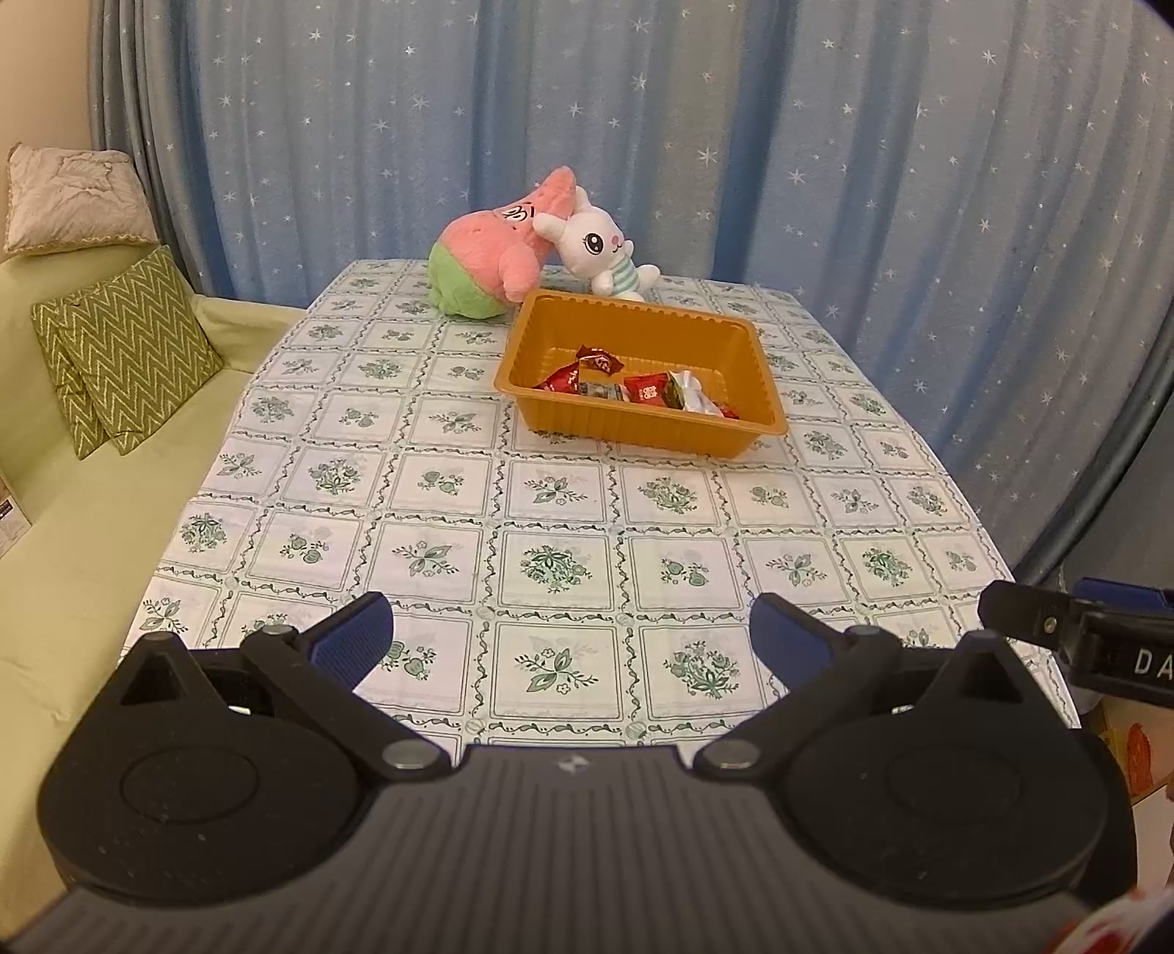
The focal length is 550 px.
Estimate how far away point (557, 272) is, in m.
0.864
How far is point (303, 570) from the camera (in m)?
0.378
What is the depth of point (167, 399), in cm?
98.9
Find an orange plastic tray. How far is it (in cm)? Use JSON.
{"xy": [654, 339], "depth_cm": 63.1}
